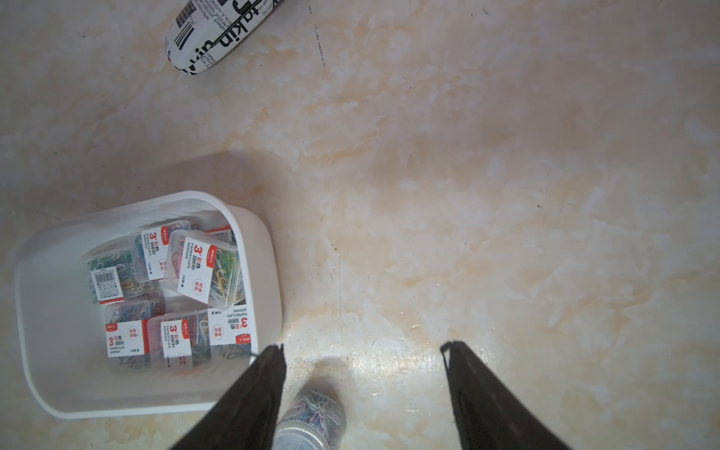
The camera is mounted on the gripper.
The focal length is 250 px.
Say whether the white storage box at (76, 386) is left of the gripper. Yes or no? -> Yes
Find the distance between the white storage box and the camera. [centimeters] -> 25.1
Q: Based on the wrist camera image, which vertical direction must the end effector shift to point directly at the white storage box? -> down
